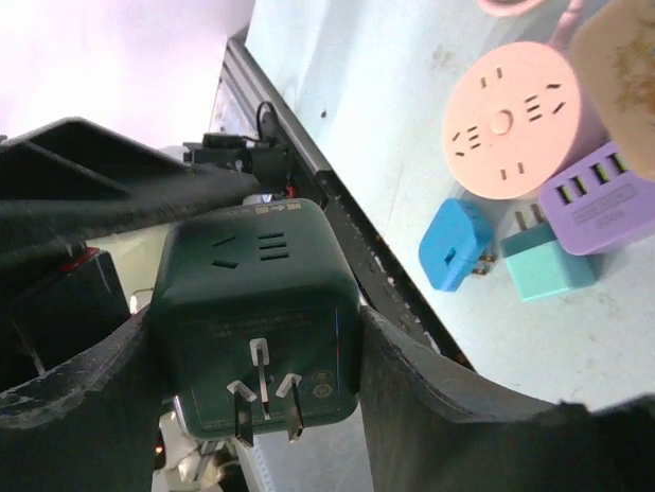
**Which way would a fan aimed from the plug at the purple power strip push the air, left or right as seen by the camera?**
Right.

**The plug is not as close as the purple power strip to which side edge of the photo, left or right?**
Right.

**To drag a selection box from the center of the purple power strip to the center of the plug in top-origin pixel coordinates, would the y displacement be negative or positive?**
Positive.

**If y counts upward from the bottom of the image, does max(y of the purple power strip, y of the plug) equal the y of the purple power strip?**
Yes.

